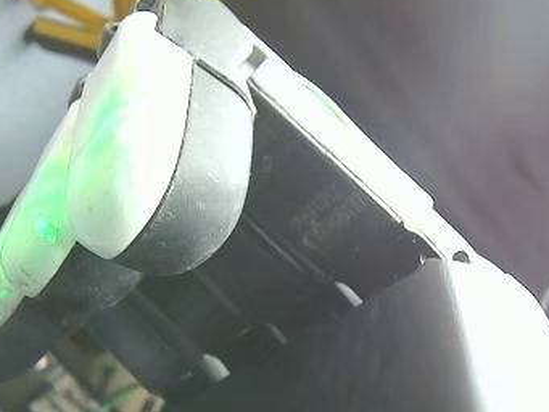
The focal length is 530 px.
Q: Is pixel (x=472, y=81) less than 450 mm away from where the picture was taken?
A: no
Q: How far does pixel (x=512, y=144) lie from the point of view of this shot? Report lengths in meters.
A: 0.774 m
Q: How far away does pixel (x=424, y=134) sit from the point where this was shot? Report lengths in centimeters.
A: 82.1 cm
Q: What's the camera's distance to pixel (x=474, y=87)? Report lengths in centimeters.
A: 77.8 cm
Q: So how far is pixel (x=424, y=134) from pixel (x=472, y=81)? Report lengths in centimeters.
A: 9.4 cm
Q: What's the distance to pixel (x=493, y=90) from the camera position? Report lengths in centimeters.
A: 76.7 cm
